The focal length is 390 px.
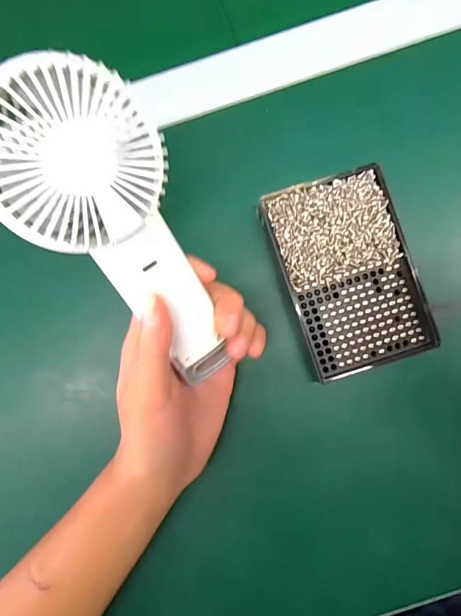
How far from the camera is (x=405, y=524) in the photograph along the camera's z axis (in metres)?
0.31

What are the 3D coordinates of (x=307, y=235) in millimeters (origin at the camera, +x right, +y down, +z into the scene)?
(54, -51, 273)

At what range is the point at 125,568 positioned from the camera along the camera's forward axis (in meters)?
0.25

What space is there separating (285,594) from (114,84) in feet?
1.20

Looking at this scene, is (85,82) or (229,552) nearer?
(85,82)

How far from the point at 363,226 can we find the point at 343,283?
4.2 cm

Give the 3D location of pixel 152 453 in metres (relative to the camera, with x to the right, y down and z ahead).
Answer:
(-0.042, 0.078, 0.207)

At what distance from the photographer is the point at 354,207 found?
0.892 ft

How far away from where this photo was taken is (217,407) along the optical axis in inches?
10.36

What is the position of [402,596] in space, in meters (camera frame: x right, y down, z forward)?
(0.132, 0.221, 0.295)

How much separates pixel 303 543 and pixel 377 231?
0.825 feet

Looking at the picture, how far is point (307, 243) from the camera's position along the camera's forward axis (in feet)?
0.90

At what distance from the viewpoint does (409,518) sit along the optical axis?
31.2 cm

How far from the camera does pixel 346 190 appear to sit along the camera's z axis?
0.892 ft

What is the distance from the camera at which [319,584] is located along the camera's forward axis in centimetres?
30.3

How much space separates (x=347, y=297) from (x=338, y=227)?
5.0 cm

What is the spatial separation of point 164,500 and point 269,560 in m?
0.13

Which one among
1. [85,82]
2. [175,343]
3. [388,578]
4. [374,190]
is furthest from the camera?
[388,578]

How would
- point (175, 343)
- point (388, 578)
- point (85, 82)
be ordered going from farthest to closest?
point (388, 578) → point (175, 343) → point (85, 82)

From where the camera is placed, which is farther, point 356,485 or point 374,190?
point 356,485

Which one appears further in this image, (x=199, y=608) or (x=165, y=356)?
(x=199, y=608)

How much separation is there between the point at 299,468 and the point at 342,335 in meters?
0.13

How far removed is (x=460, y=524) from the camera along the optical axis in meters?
0.30
